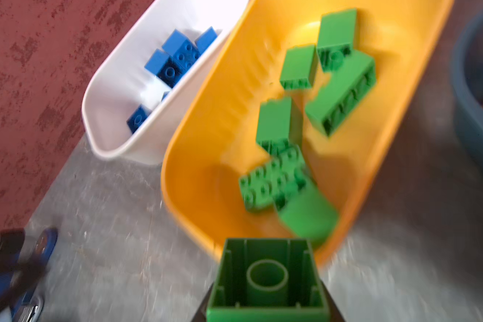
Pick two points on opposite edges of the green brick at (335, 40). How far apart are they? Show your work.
Physical size: about 3.3 cm
Edges: (317, 40), (355, 40)
Size in the image = 355 - 317 = 38 px
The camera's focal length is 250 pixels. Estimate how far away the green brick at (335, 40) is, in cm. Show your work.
Depth = focal length * physical size / size in the image = 250 * 3.3 / 38 = 21.7 cm
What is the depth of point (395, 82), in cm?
21.2
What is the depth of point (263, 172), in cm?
21.6
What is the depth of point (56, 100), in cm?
43.6
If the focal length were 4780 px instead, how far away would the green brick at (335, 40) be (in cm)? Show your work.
Depth = focal length * physical size / size in the image = 4780 * 3.3 / 38 = 415.1 cm
